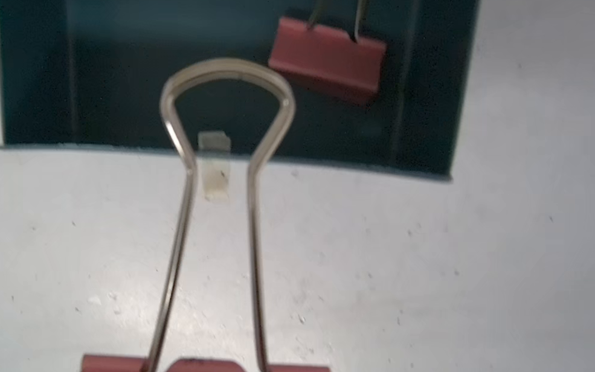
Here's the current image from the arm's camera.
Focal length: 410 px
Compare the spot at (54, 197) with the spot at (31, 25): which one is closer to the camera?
The spot at (31, 25).
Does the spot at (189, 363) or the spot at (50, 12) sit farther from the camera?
The spot at (50, 12).
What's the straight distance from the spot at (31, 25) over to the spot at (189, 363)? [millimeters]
173 mm.
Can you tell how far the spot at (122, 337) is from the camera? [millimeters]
233 mm.
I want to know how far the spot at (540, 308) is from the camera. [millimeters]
238 mm.
